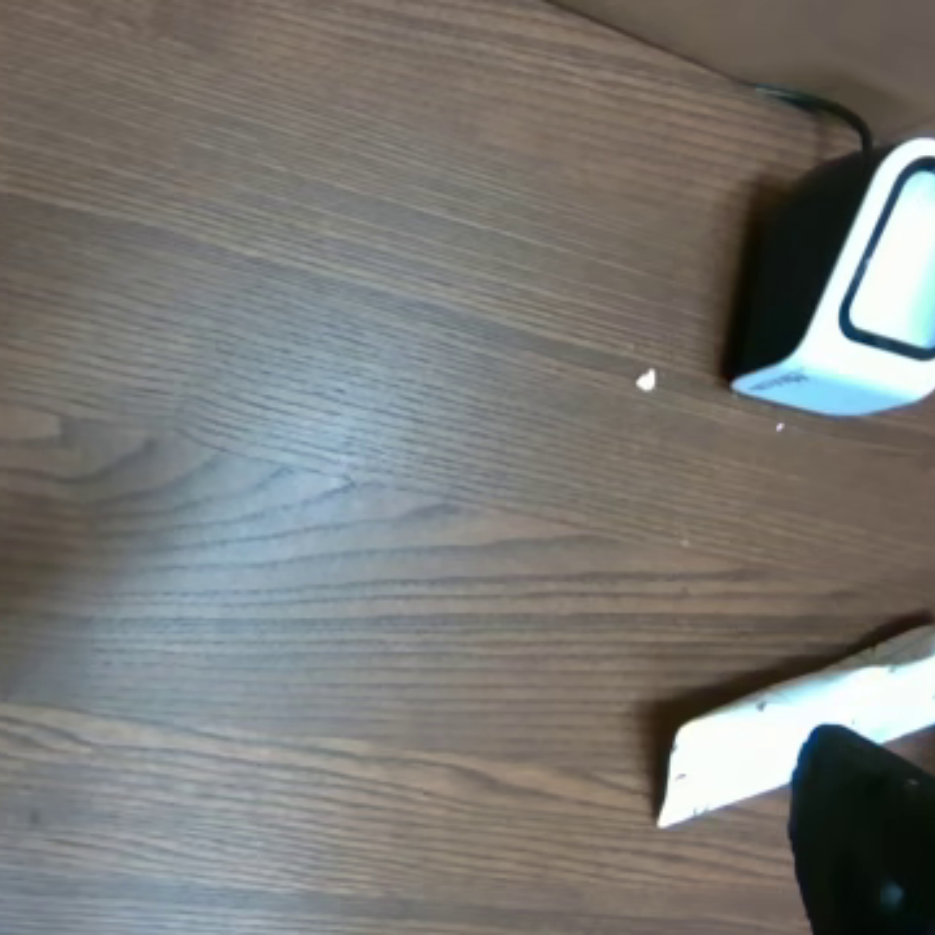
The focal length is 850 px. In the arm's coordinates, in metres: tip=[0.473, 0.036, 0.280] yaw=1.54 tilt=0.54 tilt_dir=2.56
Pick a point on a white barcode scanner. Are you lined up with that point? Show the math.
White barcode scanner: pixel (892, 232)
Where the gripper would land: (144, 547)
Error right in the image ≈ 0.324 m
Error up in the image ≈ 0.145 m
Image right, in the arm's axes = (cos(yaw), sin(yaw)) = (cos(1.54), sin(1.54)) = (0.031, 1.000)
Image up, in the arm's axes = (-sin(yaw), cos(yaw)) = (-1.000, 0.031)
Move = error right · image right + error up · image up = 0.324 · (0.031, 1.000) + 0.145 · (-1.000, 0.031) = (-0.135, 0.328) m
New position = tip + move = (0.473, 0.036) + (-0.135, 0.328) = (0.338, 0.364) m
Distance to move = √((-0.135)² + 0.328²) = 0.355 m
Lined up (within 0.02 m)? 0.355 ≥ 0.02, so no
